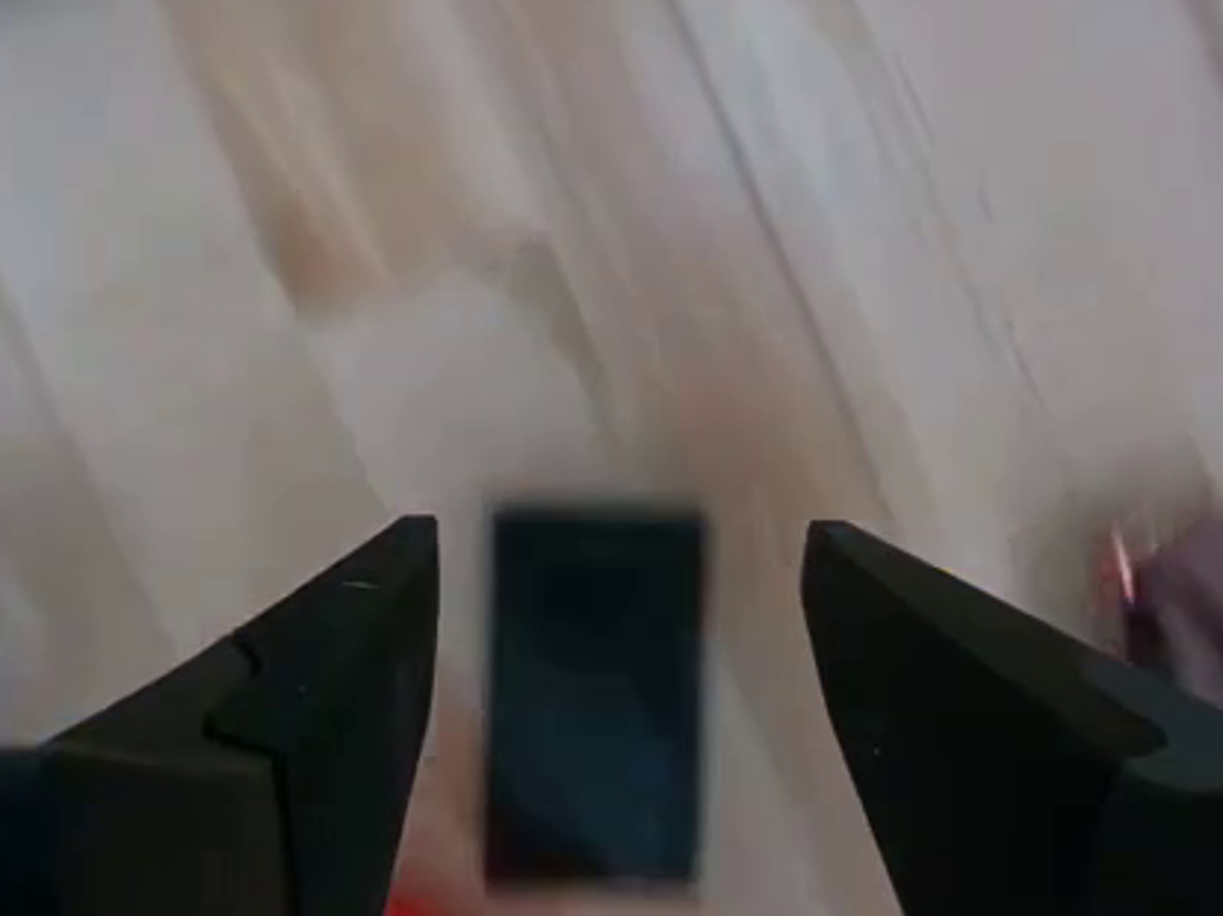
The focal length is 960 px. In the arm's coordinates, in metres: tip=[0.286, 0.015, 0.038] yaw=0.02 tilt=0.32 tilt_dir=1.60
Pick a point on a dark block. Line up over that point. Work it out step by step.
Dark block: at (595, 692)
Where the gripper would land: (598, 496)
Error right in the image: about -0.001 m
Error up in the image: about -0.030 m
Image right, in the arm's axes = (cos(yaw), sin(yaw)) = (cos(0.02), sin(0.02)) = (1.000, 0.020)
Image up, in the arm's axes = (-sin(yaw), cos(yaw)) = (-0.020, 1.000)
Move = error right * image right + error up * image up = -0.001 * (1.000, 0.020) + (-0.030) * (-0.020, 1.000) = (0.000, -0.030) m
Target = tip + move = (0.286, 0.015) + (0.000, -0.030) = (0.286, -0.015) m
Distance to move = sqrt(0.000^2 + (-0.030)^2) = 0.030 m
Lined up already (within 0.02 m)? 0.030 >= 0.02, so no
